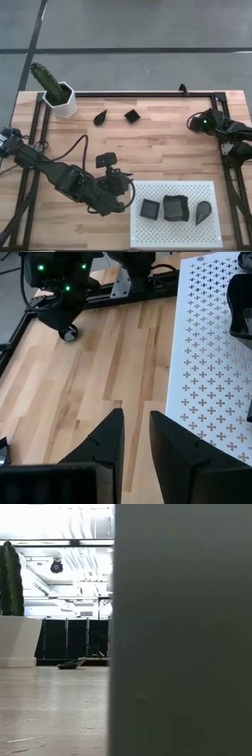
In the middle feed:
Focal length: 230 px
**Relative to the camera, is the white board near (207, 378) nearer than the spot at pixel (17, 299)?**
Yes

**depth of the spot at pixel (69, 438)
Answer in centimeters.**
42.2

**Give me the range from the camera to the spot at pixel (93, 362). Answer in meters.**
0.511

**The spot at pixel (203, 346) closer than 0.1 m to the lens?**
No

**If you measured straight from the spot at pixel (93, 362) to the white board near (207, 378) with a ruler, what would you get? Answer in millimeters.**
321

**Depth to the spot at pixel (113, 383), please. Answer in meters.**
0.462

